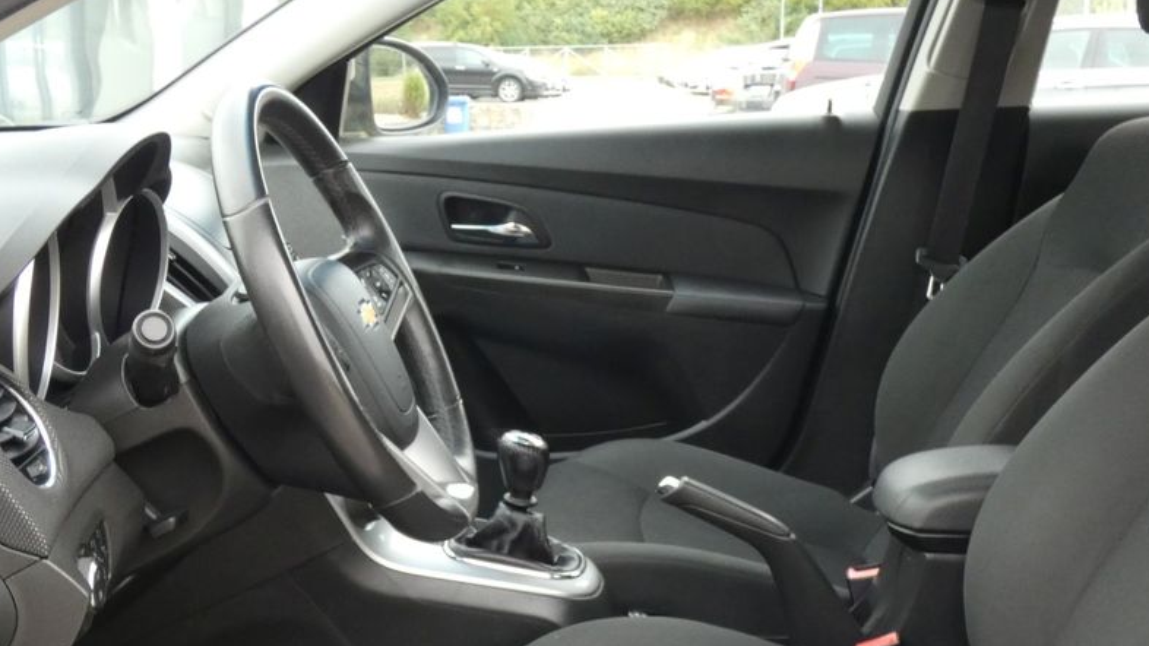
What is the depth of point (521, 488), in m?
1.494
